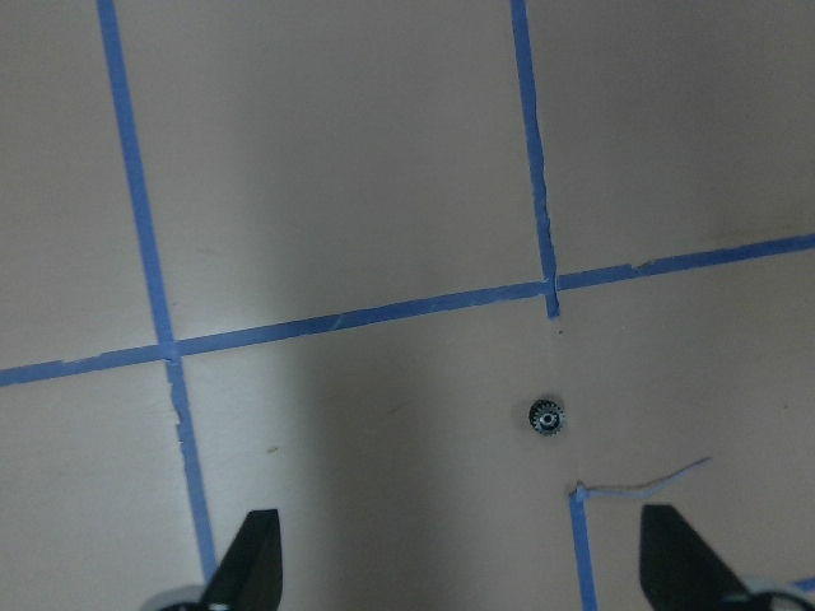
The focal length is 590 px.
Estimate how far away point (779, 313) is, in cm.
39.9
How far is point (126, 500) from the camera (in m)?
0.37
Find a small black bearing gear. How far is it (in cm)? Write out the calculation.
Pixel: (548, 416)
Opposite edges: (533, 404), (560, 430)
Size in pixels = √((560 - 533)² + (430 - 404)²) = 37 px
Real size ≈ 2.4 cm
Distance from the camera = focal length · real size / size in pixels = 590 · 2.4 / 37 = 38.3 cm
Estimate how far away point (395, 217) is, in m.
0.37
